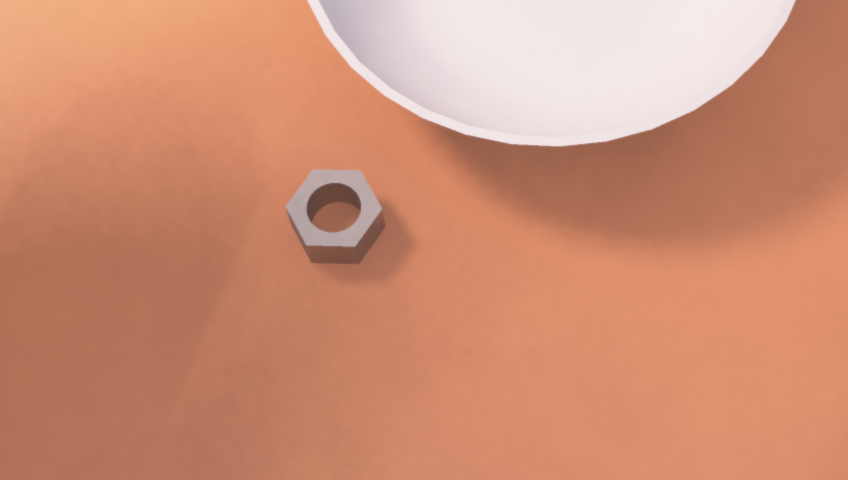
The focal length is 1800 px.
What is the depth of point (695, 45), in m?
0.56
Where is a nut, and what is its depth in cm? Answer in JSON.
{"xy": [324, 194], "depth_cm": 55.5}
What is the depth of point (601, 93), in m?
0.56
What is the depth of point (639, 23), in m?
0.58
